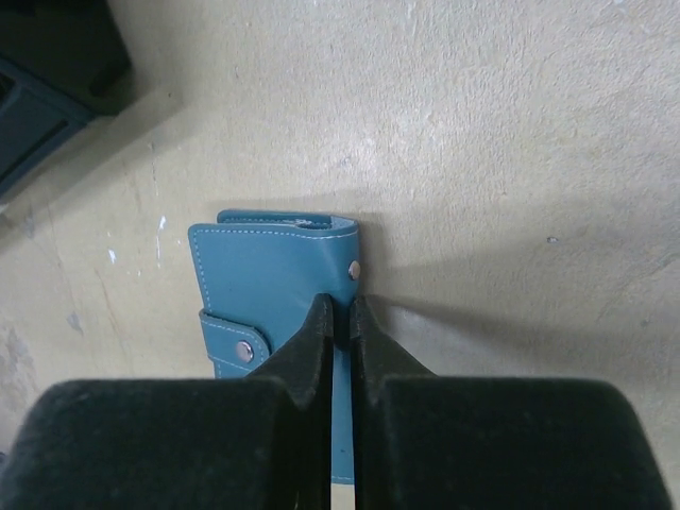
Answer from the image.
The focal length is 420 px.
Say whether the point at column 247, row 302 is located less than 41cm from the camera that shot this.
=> yes
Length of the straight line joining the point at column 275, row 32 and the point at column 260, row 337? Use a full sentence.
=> The vector from the point at column 275, row 32 to the point at column 260, row 337 has a length of 11.2cm.
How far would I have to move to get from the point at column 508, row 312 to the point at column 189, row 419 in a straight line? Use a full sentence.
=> Measured in 3D, the distance from the point at column 508, row 312 to the point at column 189, row 419 is 12.2cm.
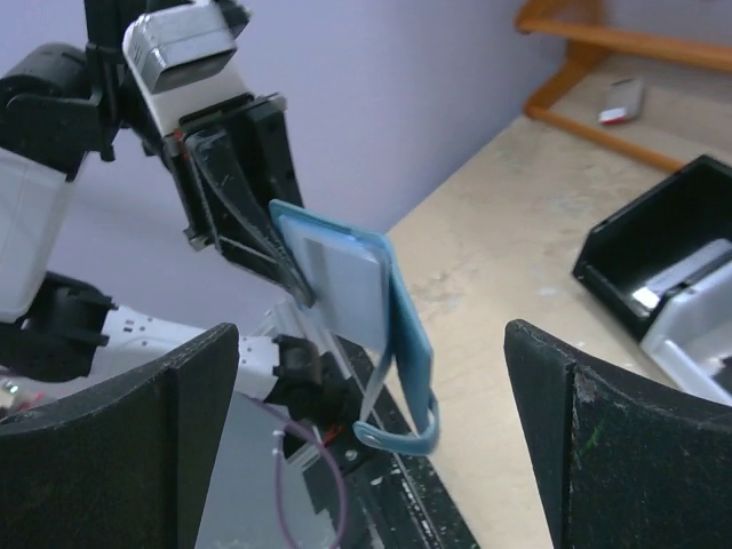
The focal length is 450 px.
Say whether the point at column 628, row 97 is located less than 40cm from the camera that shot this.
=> no
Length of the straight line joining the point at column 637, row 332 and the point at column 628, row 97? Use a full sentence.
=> The vector from the point at column 637, row 332 to the point at column 628, row 97 has a length of 39.4cm.
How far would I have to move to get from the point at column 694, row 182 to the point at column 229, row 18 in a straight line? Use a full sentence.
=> Measured in 3D, the distance from the point at column 694, row 182 to the point at column 229, row 18 is 50.7cm.
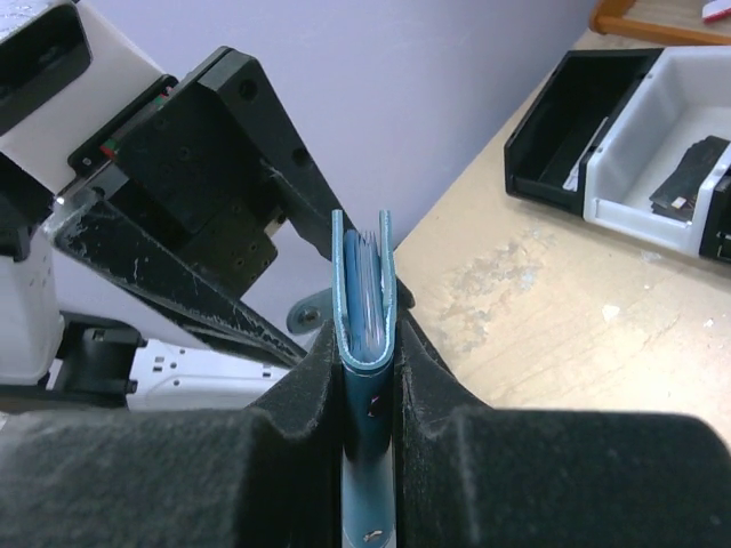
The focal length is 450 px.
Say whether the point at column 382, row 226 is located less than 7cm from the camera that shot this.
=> no
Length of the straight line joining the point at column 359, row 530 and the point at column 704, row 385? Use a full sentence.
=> The vector from the point at column 359, row 530 to the point at column 704, row 385 has a length of 36.9cm.
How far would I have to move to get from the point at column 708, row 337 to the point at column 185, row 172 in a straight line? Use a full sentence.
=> Measured in 3D, the distance from the point at column 708, row 337 to the point at column 185, row 172 is 44.0cm.
